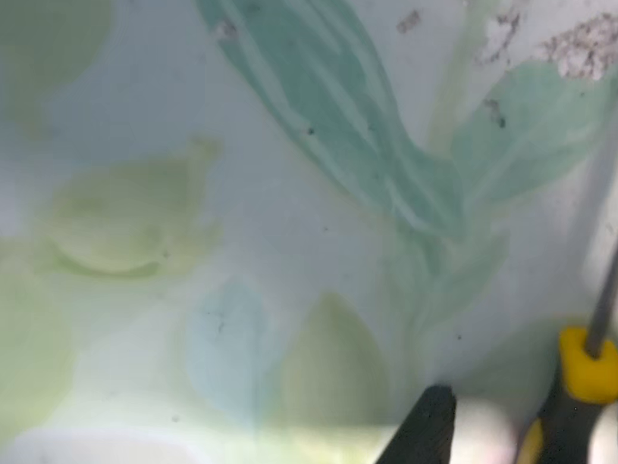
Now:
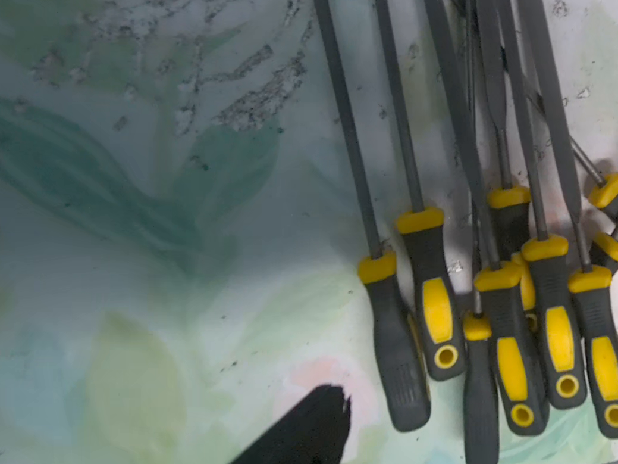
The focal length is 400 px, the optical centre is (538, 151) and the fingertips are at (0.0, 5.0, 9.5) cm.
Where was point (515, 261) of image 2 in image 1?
out of view
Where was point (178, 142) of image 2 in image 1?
[477, 73]
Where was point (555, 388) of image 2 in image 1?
out of view
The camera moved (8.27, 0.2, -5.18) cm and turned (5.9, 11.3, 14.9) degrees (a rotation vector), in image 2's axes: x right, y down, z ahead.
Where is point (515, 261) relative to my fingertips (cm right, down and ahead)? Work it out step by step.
Same point in image 1: out of view, so can't triangulate
Depth by eye ≈ 14.9 cm
Right of the camera ≈ -0.8 cm
Down from the camera ≈ 3.8 cm
Offset = (right, down, depth) - fingertips = (-0.8, 3.8, 14.9) - (0.0, 5.0, 9.5) = (-0.8, -1.2, 5.4) cm
Would closing now pinch that exact spot? no
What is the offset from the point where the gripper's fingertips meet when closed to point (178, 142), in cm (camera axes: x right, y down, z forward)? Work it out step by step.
Same point in image 1: (477, 73)
Lens distortion: small
Without the rotation = (477, 73) rotated by (-5.9, -11.3, -14.9) degrees = (381, 141)
Shift in x = 381 - 178 = 203 px
Pixels from centre = 381 - 538 = -157 px
Depth = (focal length · move right - pixels from centre · move ahead) / shift = (400 · 8.27 - (-157) · (-5.18)) / 203 = (3308 - 813.26) / 203 = 2494.74 / 203 = 12.3 cm
Right of the camera = (x - centre x) · depth / focal length = (178 - 538) · 12.3 / 400 = -11.1 cm
Down from the camera = (y - centre y) · depth / focal length = (142 - 151) · 12.3 / 400 = -0.3 cm
Offset = (right, down, depth) - fingertips = (-11.1, -0.3, 12.3) - (0.0, 5.0, 9.5) = (-11.1, -5.3, 2.8) cm
Would closing now pinch that exact spot? no
